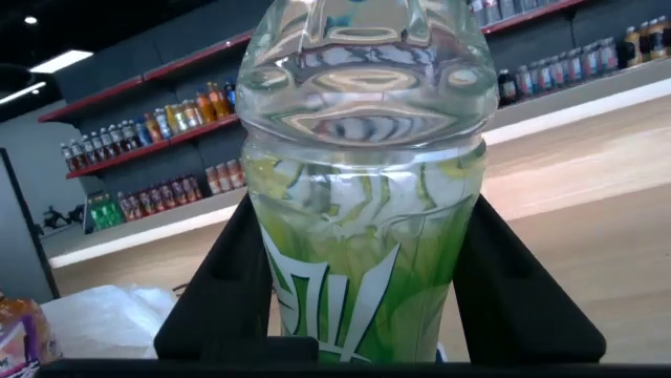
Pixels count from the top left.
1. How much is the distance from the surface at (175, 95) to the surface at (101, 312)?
Approximately 1.78 m
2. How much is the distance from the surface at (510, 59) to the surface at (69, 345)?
Approximately 2.03 m
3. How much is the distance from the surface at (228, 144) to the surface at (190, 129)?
Approximately 0.24 m
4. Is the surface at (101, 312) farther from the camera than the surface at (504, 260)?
Yes
